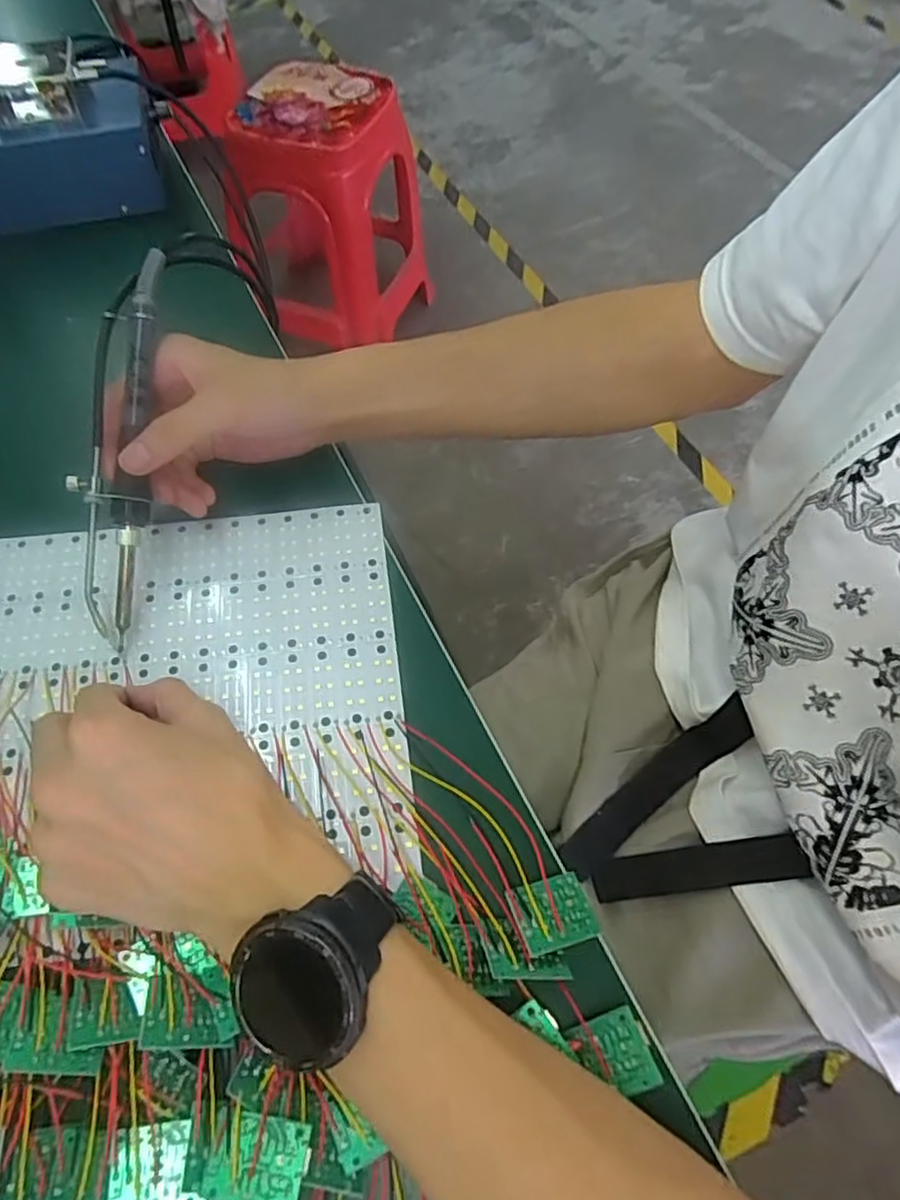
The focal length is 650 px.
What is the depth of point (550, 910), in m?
0.271
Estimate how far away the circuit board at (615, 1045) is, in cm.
24.6
